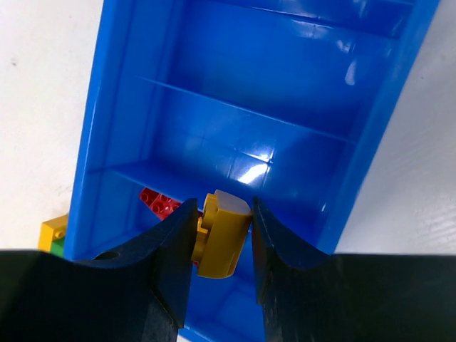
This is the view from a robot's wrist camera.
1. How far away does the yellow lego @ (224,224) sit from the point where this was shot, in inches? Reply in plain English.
Relative to the camera, the yellow lego @ (224,224) sits at a depth of 4.8 inches.
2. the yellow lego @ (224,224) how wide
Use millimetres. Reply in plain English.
Edge to edge, the yellow lego @ (224,224) spans 22 millimetres.
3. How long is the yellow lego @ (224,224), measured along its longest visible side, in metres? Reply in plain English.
Lengthwise, the yellow lego @ (224,224) comes in at around 0.041 metres.
